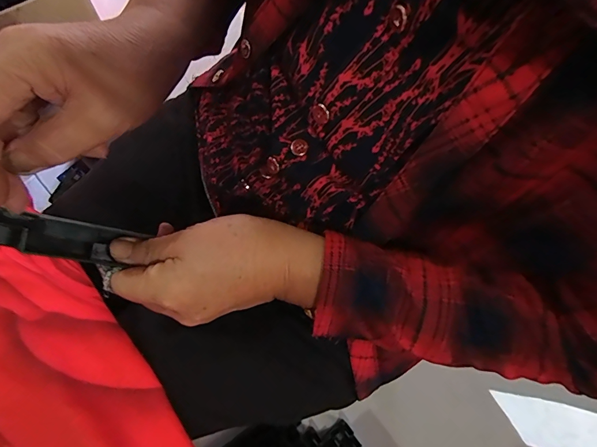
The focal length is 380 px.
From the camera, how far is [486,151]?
0.172 metres

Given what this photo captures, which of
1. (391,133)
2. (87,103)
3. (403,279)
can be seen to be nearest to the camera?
(87,103)

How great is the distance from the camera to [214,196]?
13.66 inches

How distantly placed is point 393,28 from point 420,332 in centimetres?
17.7

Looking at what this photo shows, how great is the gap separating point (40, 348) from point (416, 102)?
0.306 m

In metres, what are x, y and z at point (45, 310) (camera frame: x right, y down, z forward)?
(-0.196, 0.068, 0.281)

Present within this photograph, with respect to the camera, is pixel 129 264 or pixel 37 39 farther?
pixel 129 264

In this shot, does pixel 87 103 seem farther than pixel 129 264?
No

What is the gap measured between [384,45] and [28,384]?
0.324m

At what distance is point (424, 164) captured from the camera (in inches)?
7.88

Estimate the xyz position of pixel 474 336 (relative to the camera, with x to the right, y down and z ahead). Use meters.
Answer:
(0.107, 0.069, 0.244)

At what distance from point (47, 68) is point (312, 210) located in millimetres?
177

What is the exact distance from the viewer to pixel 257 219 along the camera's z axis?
0.254m

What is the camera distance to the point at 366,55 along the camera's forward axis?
0.211 m

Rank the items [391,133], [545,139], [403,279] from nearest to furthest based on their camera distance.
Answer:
[545,139] → [391,133] → [403,279]

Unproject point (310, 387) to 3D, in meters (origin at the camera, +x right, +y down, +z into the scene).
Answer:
(0.010, 0.147, 0.344)

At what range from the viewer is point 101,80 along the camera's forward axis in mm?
179

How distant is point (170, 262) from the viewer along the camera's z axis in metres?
0.235

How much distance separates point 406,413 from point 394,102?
72.3cm

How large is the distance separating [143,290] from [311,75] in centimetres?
16.7

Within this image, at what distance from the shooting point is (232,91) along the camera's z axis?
322mm

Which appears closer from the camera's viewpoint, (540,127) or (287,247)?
(540,127)

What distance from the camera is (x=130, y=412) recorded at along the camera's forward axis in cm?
28.8
